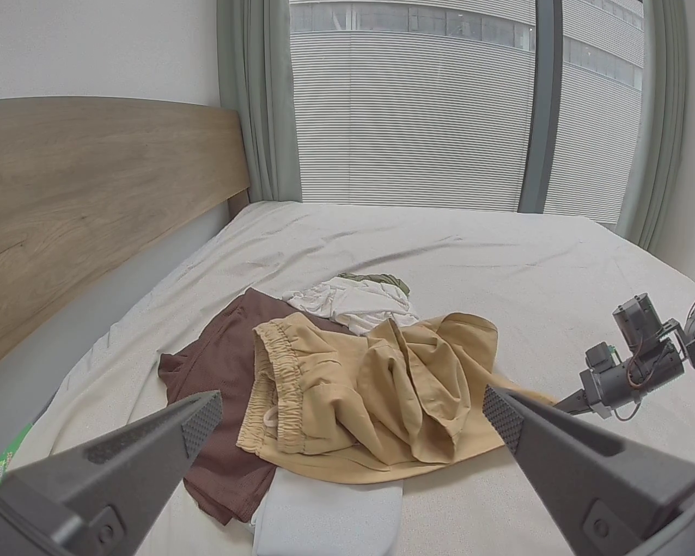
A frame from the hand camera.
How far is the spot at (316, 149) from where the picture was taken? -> 55.1 inches
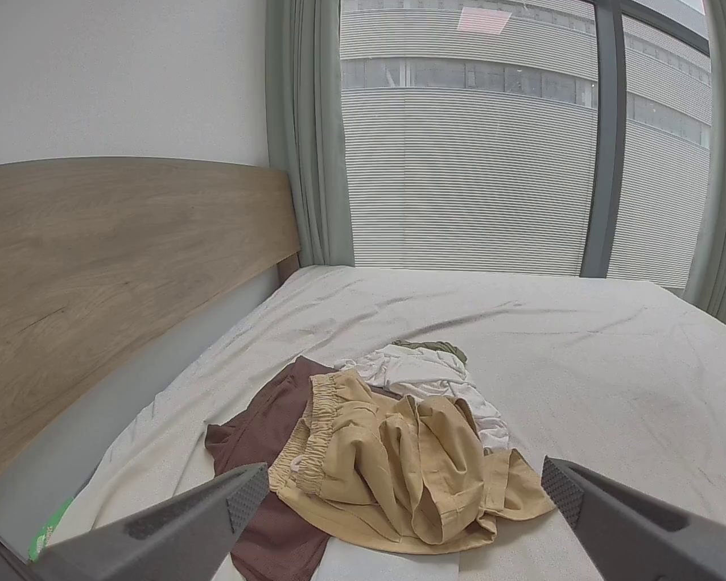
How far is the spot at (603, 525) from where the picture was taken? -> 1.8 inches
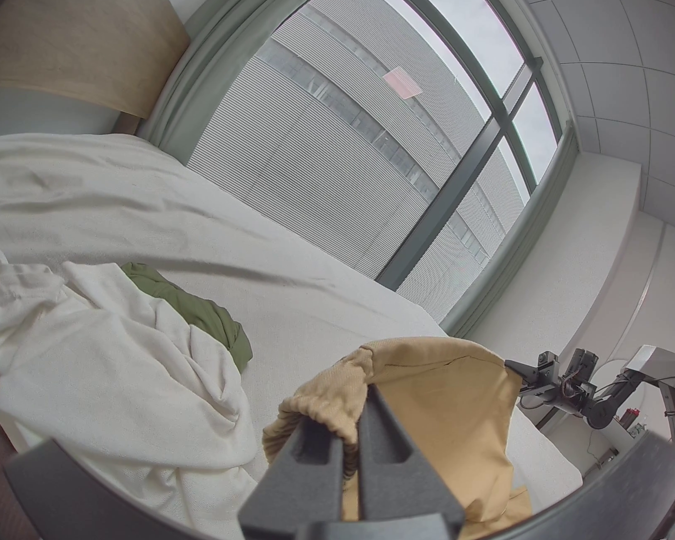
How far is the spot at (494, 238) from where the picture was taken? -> 61.8 inches
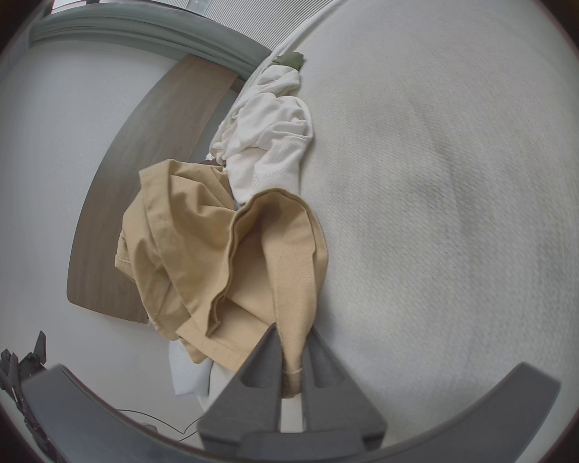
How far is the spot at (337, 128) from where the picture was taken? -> 4.2 inches
